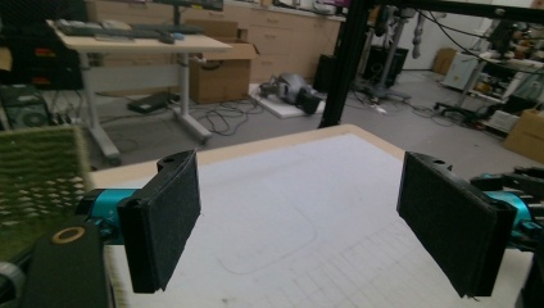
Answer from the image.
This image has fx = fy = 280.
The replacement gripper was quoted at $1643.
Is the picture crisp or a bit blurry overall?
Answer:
A bit blurry
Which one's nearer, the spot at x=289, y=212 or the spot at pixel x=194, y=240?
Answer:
The spot at pixel x=194, y=240
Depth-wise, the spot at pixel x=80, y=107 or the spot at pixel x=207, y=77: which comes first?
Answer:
The spot at pixel x=80, y=107
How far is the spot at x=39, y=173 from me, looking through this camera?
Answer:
30.8 centimetres
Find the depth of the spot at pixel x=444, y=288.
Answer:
33.9 centimetres
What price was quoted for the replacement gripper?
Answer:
The replacement gripper was quoted at $1643.
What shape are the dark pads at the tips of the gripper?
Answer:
Flat and roughly rectangular
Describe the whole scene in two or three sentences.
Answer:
A gripper with two black fingers and teal parts is open above a white work surface with faint lines on it. Behind it is a cluttered lab-like room with a desk, cardboard boxes, cables on a grey floor and cabinets with drawers. Various pieces of equipment stand along the right side.
